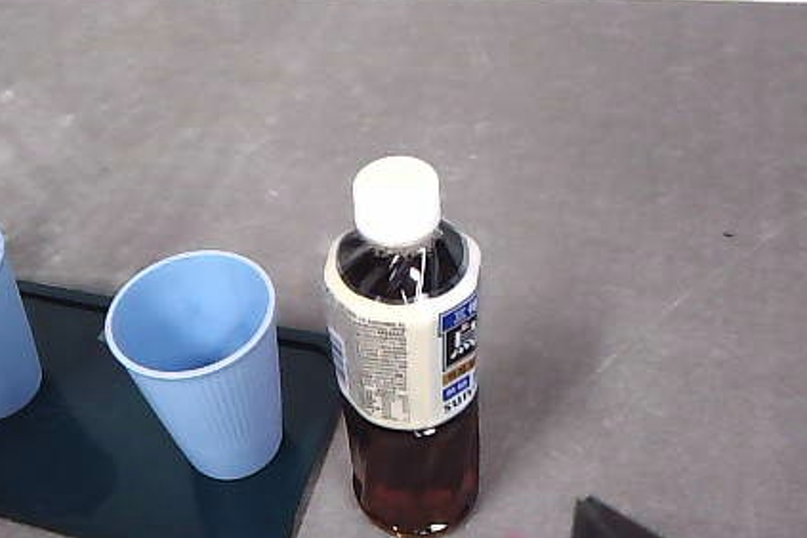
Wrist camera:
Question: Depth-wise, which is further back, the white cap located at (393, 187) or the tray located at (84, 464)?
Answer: The tray is deeper.

